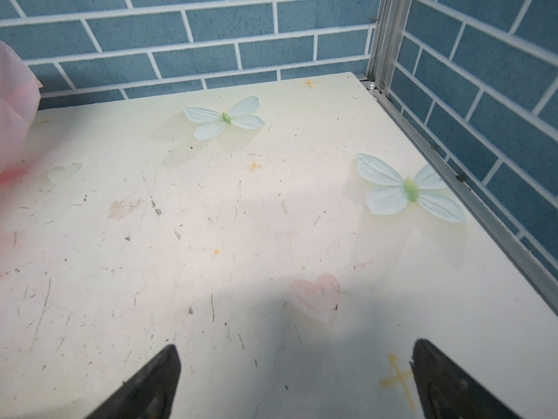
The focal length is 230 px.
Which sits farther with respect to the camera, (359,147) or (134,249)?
(359,147)

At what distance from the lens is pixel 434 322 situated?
0.492 feet

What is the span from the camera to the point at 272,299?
0.17m

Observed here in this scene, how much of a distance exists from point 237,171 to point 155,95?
0.25 m

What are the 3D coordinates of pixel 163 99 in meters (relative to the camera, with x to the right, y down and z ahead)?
(-0.169, -0.151, 0.366)

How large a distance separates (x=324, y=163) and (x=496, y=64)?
0.643 ft

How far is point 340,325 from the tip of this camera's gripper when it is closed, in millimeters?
74

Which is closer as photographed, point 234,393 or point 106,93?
point 234,393

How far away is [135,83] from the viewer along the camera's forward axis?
1.278 ft

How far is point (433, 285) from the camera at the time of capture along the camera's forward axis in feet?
0.54

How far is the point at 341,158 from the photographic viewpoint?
0.26 meters

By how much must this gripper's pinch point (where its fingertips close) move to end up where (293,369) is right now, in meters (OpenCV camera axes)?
(0.004, 0.038, 0.048)

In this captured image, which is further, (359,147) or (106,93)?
(106,93)

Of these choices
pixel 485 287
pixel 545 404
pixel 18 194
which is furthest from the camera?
pixel 18 194

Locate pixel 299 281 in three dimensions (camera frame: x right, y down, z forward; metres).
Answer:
(0.016, 0.051, 0.175)

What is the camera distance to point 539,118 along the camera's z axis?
201mm

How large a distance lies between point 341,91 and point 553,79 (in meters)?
0.22

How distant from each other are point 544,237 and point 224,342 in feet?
0.99

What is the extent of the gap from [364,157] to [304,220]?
0.11 metres

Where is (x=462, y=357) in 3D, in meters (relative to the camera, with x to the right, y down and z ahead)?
(0.114, 0.086, 0.137)

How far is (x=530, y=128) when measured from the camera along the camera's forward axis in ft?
0.69

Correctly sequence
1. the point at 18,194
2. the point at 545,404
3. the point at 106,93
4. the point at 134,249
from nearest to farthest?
1. the point at 545,404
2. the point at 134,249
3. the point at 18,194
4. the point at 106,93

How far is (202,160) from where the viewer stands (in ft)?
0.89

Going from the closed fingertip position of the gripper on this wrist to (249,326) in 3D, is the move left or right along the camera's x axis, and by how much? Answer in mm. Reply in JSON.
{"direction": "left", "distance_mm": 24}

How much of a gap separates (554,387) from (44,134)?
21.08 inches

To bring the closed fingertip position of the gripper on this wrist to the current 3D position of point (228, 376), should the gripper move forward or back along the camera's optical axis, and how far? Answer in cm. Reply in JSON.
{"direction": "forward", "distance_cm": 4.8}

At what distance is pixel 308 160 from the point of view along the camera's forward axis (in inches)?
10.29
